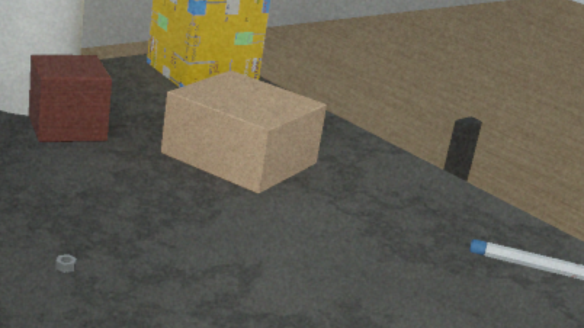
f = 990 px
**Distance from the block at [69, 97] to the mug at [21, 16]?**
about 69 millimeters

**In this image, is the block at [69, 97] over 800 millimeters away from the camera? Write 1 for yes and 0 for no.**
0

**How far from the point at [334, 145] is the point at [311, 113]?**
about 74 millimeters

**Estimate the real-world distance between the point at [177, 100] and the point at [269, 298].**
about 182 millimeters

